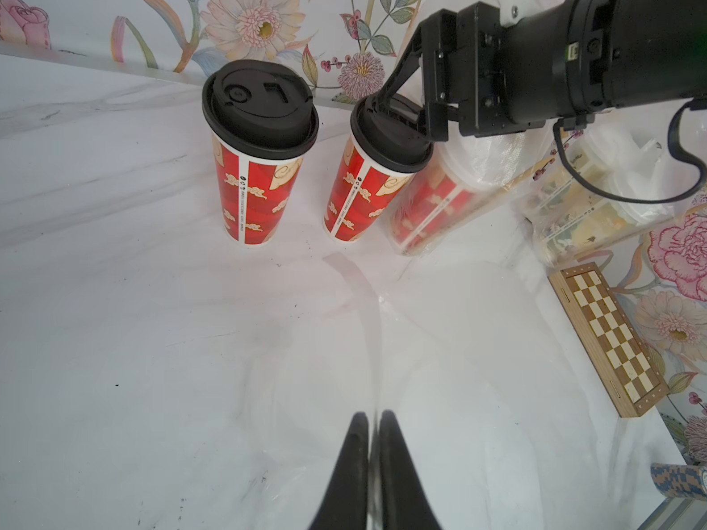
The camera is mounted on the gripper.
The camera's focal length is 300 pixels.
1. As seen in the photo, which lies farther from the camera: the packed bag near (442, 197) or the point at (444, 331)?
point at (444, 331)
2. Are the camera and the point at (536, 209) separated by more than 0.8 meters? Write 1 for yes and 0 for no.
0
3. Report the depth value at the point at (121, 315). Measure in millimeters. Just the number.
303
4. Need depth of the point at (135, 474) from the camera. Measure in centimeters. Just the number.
26
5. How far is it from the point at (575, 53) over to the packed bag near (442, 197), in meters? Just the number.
0.19
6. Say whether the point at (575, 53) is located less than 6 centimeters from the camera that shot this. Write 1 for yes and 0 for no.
0
